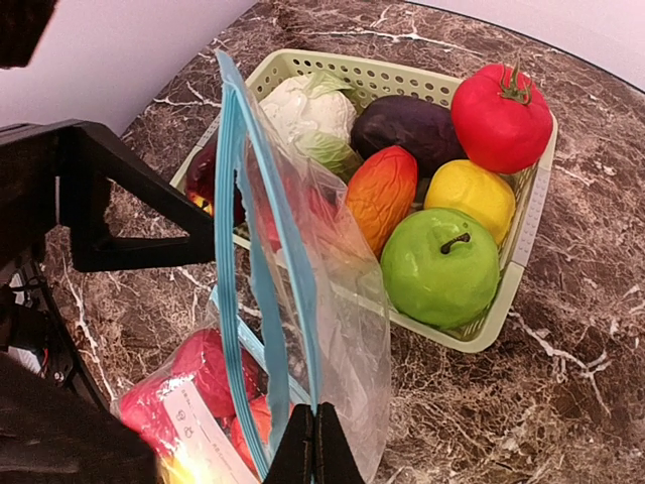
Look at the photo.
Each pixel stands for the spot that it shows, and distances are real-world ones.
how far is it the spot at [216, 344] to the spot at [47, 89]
50.3 centimeters.

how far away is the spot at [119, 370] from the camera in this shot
34.0 centimeters.

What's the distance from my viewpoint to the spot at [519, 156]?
19.8 centimeters.

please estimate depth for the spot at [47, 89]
40.4 centimeters.

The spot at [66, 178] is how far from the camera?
11.8 centimeters.

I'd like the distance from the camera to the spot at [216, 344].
24.9 centimeters.

